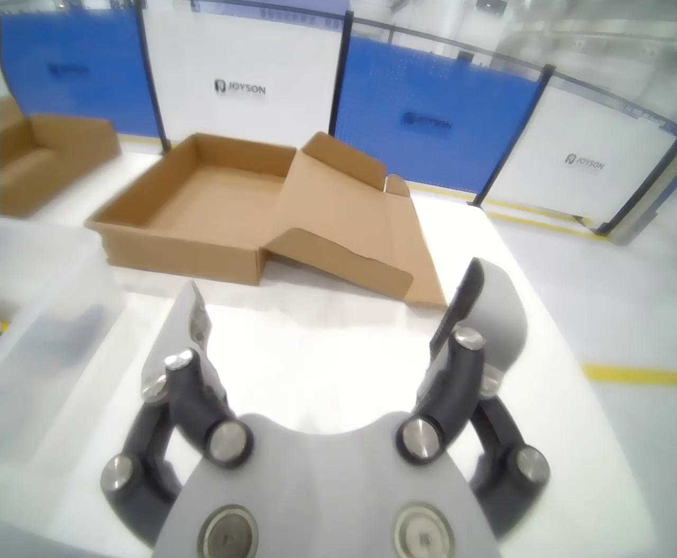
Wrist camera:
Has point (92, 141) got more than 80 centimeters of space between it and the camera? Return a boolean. false
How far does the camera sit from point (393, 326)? about 32.9 centimeters
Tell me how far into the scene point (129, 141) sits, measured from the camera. about 232.3 centimeters
